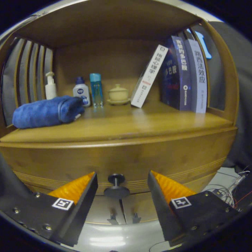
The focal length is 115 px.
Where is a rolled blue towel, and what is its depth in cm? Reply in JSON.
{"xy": [48, 112], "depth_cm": 19.3}
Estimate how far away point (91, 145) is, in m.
0.145
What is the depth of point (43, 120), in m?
0.196
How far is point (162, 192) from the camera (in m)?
0.090
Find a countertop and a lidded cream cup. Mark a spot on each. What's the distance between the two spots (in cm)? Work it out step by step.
Countertop: at (121, 124), depth ≈ 19.0 cm
Lidded cream cup: at (118, 94), depth ≈ 36.2 cm
Offset in the image plane ≈ 12.6 cm
Depth offset = 36.2 - 19.0 = 17.2 cm
Total distance = sqrt(offset in the image plane^2 + depth offset^2) = sqrt(12.6^2 + 17.2^2) = 21.3 cm
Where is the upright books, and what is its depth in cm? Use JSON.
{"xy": [186, 75], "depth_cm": 23.4}
